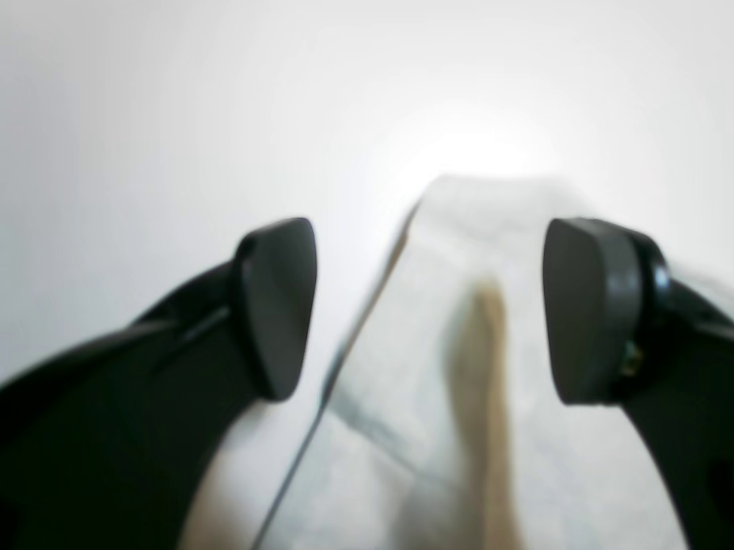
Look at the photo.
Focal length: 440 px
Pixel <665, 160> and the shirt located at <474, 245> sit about 10 centimeters from each other.
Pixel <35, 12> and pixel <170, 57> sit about 5 centimeters from each other.
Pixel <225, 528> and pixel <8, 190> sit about 14 centimeters from each other.
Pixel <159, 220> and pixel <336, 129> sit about 7 centimeters from each other.
